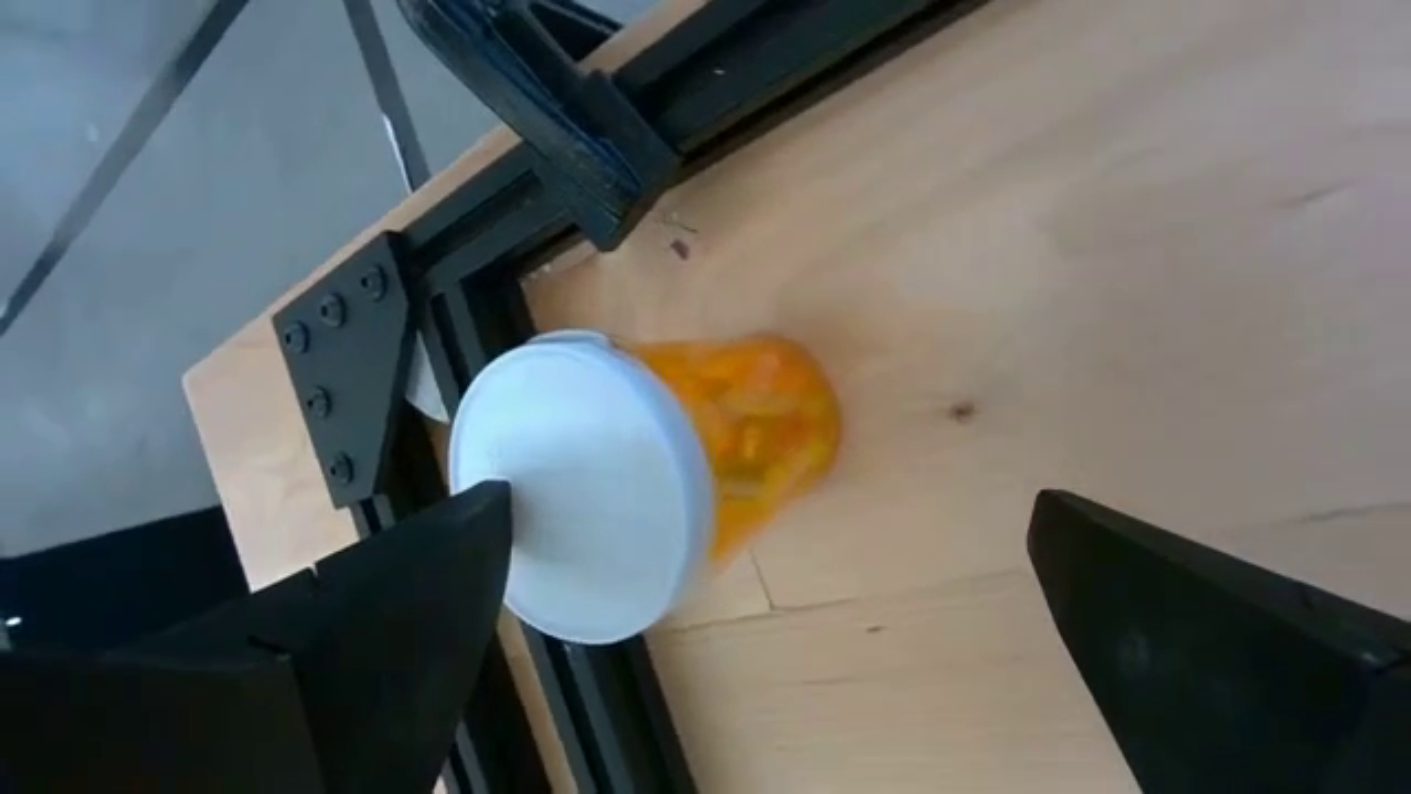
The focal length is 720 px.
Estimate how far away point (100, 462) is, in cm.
241.5
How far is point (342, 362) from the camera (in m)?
0.20
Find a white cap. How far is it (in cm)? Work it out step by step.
Pixel: (569, 426)
Edge pixels: (519, 346), (652, 623)
Size in the image = sqrt((652 - 519)**2 + (623 - 346)**2) = 307 px
Real size ~ 4.7 cm
Depth = focal length * real size / size in the image = 720 * 4.7 / 307 = 11.0 cm
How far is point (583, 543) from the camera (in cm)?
10.7
